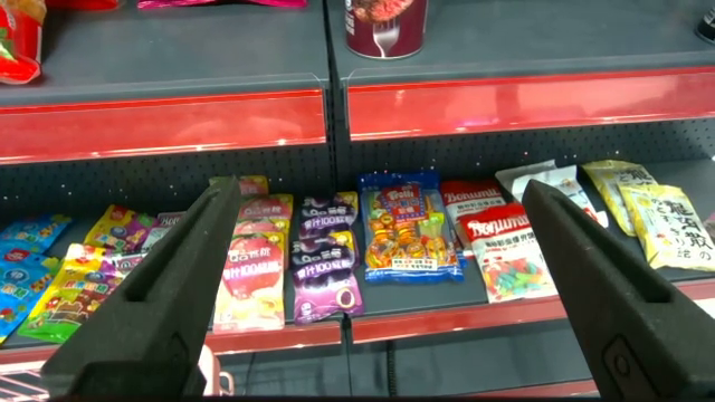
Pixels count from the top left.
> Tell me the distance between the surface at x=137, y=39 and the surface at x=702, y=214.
approximately 97.0 centimeters
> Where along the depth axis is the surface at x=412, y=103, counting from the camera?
approximately 26.0 centimeters
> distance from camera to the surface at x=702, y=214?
approximately 70.5 centimeters
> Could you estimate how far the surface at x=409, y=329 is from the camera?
approximately 58.5 centimeters
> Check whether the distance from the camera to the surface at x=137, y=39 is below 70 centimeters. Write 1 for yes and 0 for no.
1
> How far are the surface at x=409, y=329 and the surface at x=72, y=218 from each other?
approximately 69.1 centimeters
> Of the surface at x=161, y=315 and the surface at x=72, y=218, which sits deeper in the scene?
the surface at x=72, y=218
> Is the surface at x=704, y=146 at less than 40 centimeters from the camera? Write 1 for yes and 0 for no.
0
